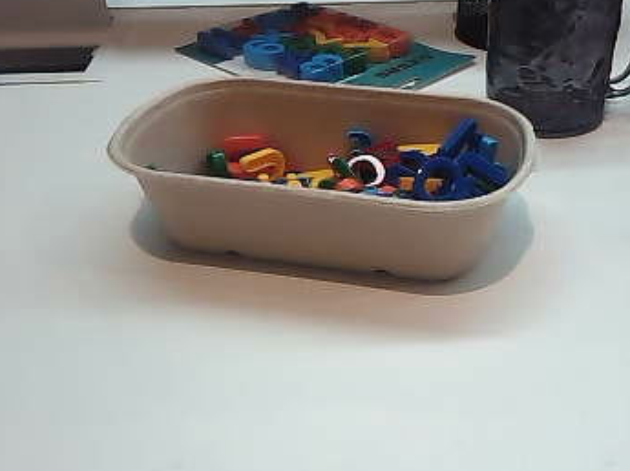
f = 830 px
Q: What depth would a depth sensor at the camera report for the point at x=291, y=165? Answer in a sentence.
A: The point at x=291, y=165 has a depth from the camera of 44.4 cm.
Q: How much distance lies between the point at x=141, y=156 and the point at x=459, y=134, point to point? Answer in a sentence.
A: As the crow flies, the point at x=141, y=156 to the point at x=459, y=134 is 14.7 cm.
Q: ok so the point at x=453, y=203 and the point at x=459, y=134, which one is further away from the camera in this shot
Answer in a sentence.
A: For the point at x=453, y=203 versus the point at x=459, y=134, the deeper object is the point at x=459, y=134.
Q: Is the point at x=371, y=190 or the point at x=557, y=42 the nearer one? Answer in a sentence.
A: Looking at the point at x=371, y=190 and the point at x=557, y=42, what sits nearer the lens is the point at x=371, y=190.
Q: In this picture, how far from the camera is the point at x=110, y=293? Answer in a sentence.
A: Seen from the camera, the point at x=110, y=293 lies at a depth of 37.0 cm.
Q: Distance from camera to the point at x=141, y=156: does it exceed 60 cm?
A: No.
